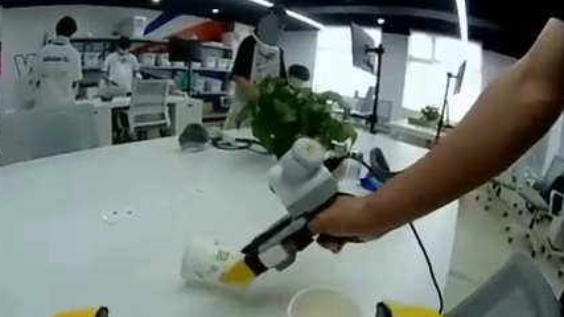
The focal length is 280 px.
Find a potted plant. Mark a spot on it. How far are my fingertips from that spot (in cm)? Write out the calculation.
Where the fingertips would meet: pixel (235, 285), depth ≈ 12.4 cm
Potted plant: pixel (285, 112), depth ≈ 80.6 cm
Forward = object depth - fingertip depth = 80.6 - 12.4 = 68.2 cm
Right of the fingertips ≈ 13.5 cm
Down from the fingertips ≈ -24.1 cm
Distance = sqrt(forward^2 + right^2 + down^2) = sqrt(68.2^2 + 13.5^2 + (-24.1)^2) = 73.6 cm
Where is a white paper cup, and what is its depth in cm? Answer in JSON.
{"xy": [206, 258], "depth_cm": 36.3}
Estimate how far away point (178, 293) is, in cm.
37.4
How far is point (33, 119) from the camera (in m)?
0.84
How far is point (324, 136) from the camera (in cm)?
87.1
